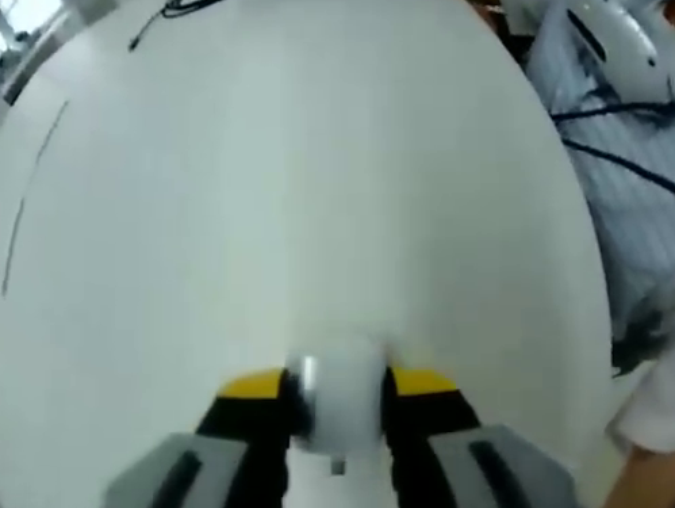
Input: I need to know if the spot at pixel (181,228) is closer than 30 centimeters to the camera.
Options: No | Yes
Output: Yes
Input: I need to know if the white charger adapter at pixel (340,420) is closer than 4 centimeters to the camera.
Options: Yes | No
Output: No
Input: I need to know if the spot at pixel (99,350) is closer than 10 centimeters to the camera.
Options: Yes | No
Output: No
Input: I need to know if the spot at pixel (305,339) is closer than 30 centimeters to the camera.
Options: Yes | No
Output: Yes
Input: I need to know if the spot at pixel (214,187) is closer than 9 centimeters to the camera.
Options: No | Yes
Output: No
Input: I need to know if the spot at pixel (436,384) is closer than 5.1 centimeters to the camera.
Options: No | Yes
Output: No
